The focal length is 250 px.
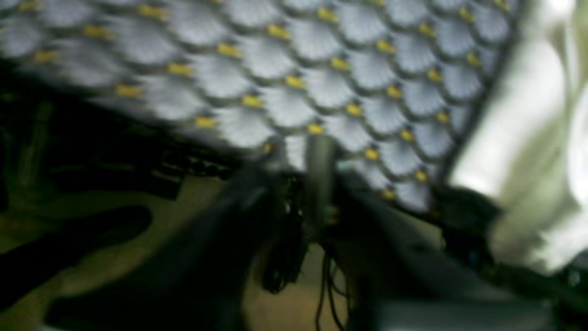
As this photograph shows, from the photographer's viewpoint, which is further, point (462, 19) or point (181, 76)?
point (462, 19)

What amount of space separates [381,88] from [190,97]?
0.107 metres

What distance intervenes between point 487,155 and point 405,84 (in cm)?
6.0

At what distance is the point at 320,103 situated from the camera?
14.3cm

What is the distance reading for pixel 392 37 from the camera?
0.474ft

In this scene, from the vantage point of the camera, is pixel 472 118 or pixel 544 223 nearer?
pixel 544 223

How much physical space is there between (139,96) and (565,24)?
0.227m

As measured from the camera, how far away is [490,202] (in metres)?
0.135

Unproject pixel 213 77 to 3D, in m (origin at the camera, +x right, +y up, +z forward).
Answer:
(-0.044, 0.047, 0.129)

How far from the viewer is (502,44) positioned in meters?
0.157

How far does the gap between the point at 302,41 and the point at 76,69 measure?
0.367ft

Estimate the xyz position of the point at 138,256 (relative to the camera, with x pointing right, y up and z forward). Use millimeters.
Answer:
(-552, -305, 854)

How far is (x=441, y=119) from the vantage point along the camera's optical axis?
15.9cm

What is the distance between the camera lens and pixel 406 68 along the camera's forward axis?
0.149 meters

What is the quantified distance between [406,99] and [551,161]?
83 mm

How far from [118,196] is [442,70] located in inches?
37.91

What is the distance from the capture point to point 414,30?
5.75 inches

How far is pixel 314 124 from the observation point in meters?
0.143

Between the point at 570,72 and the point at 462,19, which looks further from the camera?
the point at 462,19

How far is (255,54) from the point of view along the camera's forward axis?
13.3 cm

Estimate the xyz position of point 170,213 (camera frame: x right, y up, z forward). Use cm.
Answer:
(-44.1, -15.7, 85.6)
